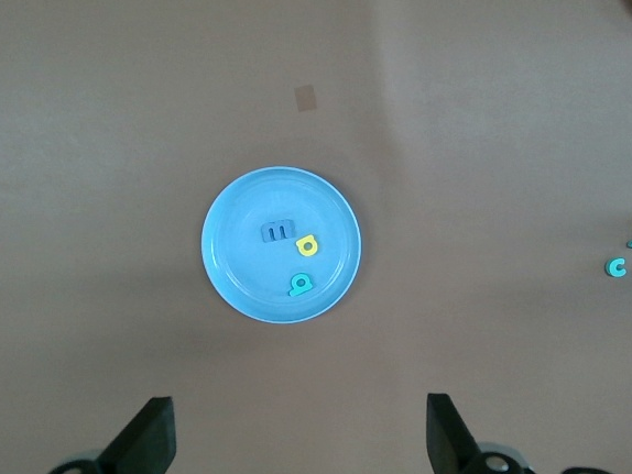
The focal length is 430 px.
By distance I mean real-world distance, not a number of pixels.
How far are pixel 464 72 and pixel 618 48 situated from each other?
0.636 feet

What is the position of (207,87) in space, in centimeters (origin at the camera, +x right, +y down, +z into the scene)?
(-13.4, -18.5, 53.3)

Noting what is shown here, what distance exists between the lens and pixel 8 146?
547 mm

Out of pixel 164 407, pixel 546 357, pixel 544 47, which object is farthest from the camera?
pixel 546 357

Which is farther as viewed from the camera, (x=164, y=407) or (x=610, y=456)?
(x=610, y=456)

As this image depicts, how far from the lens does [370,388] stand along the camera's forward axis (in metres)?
0.581

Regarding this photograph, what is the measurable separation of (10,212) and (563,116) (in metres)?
0.718

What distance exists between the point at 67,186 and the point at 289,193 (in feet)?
0.930

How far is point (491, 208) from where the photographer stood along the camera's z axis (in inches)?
21.48

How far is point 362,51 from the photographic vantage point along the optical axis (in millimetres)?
523

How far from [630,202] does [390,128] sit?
33.1cm

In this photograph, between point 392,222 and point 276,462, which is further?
point 276,462

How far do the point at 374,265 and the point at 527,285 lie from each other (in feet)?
0.680

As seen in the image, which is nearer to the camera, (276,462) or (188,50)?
(188,50)

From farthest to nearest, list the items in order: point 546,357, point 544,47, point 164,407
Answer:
point 546,357 > point 544,47 > point 164,407

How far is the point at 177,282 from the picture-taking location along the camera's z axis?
0.566 metres

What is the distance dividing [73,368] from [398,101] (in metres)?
0.559

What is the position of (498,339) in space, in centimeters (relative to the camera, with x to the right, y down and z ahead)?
(24.8, 13.9, 56.8)

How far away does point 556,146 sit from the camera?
534 millimetres

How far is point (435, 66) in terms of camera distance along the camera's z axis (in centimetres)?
52.4

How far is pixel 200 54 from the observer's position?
528mm

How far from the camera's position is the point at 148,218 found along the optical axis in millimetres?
556

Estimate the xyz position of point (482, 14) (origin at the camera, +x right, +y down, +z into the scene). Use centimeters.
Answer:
(20.4, -27.2, 51.5)
